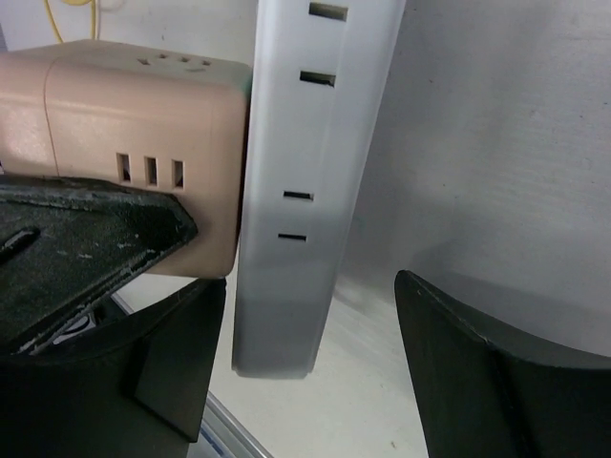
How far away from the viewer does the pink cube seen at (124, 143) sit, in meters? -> 0.087 m.
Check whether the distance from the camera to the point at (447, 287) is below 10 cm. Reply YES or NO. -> NO.
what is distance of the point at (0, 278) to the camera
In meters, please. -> 0.089 m.
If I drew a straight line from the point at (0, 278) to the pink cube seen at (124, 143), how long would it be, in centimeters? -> 4.4 cm.
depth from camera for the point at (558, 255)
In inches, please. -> 4.6 in.
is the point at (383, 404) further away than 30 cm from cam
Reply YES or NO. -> NO.
